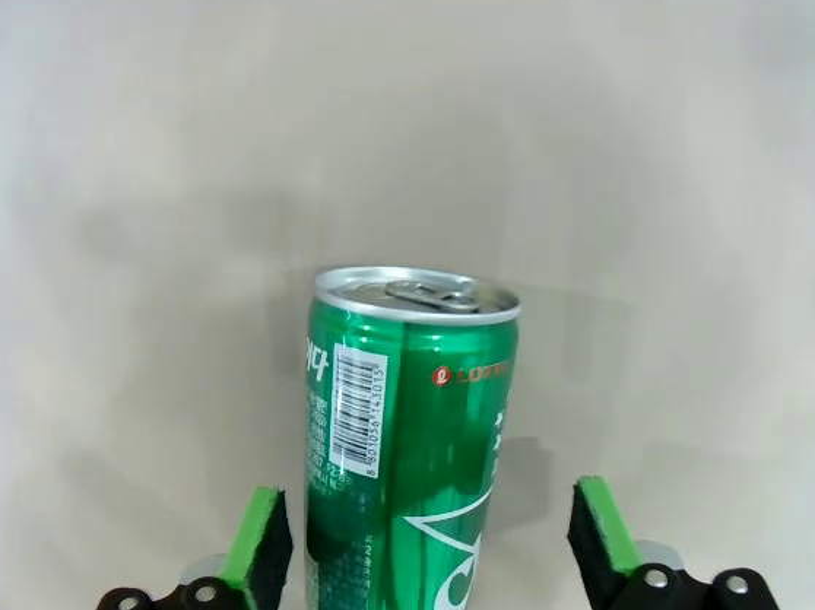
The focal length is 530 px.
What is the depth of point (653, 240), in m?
0.146
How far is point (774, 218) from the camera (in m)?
0.141
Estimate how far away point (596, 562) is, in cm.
11.4
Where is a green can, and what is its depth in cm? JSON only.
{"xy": [411, 349], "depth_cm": 10.6}
